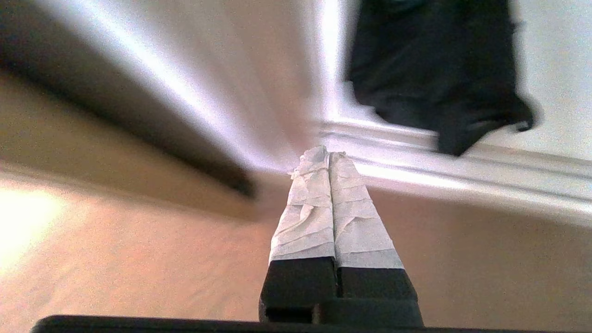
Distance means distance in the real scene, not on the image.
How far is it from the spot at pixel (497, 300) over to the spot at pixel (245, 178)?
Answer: 0.539 m
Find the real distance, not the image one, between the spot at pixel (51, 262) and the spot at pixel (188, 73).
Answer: 0.694 m
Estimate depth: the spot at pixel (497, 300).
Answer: 0.558 m
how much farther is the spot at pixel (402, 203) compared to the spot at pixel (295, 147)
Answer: 0.147 m
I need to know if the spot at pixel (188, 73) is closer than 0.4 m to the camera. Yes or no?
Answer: yes
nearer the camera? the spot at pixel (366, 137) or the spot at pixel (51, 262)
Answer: the spot at pixel (366, 137)
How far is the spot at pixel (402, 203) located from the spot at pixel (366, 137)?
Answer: 0.159 m
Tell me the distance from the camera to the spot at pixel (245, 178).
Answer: 0.618 m
